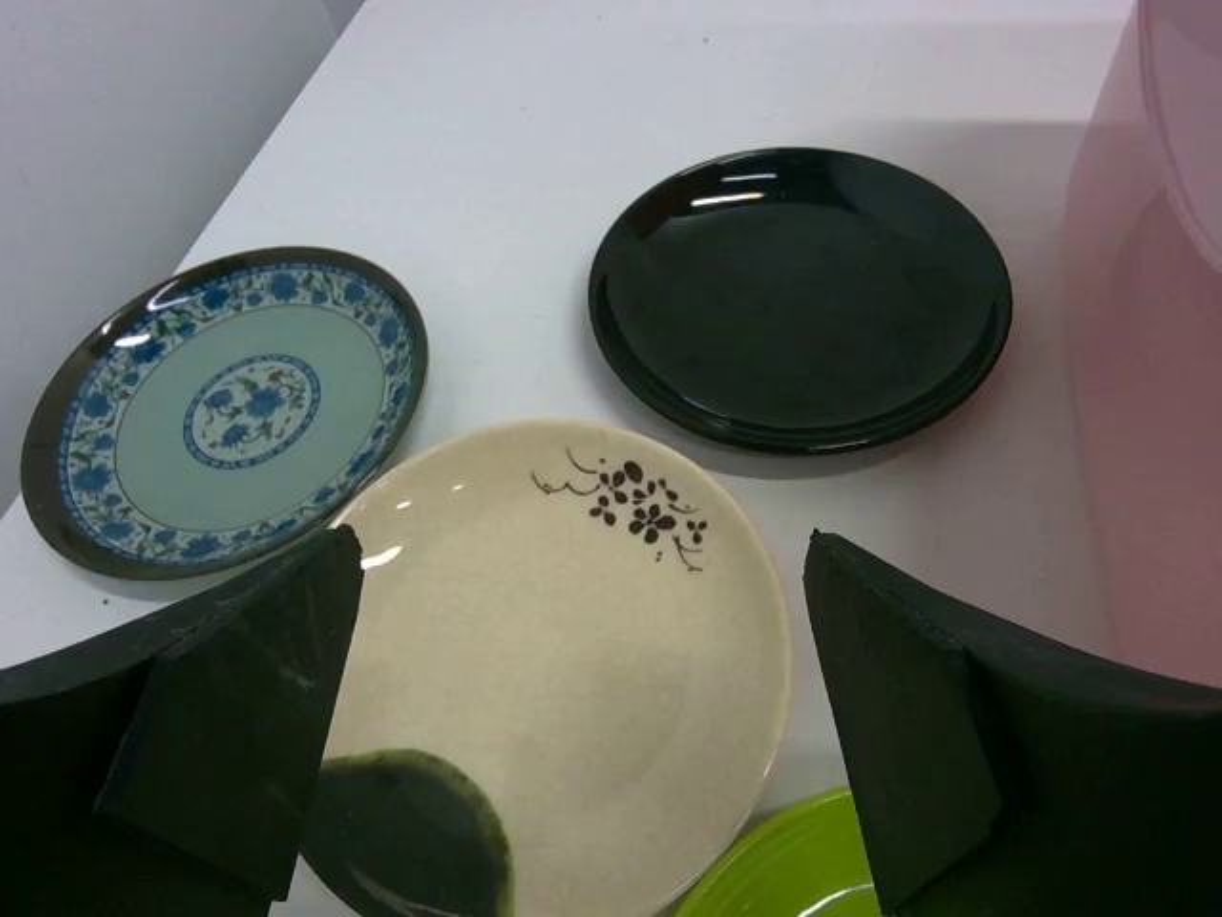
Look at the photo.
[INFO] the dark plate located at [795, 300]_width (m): 0.15
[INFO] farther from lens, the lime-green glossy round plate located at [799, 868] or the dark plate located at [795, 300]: dark plate
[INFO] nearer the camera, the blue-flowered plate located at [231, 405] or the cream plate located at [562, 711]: cream plate
